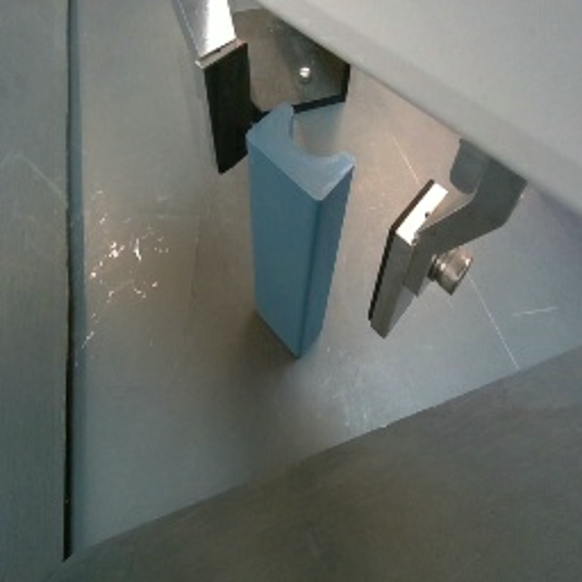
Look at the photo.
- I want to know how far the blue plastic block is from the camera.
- about 13.1 centimeters
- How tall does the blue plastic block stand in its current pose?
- about 10.0 centimeters
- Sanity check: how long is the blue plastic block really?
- about 9.4 centimeters
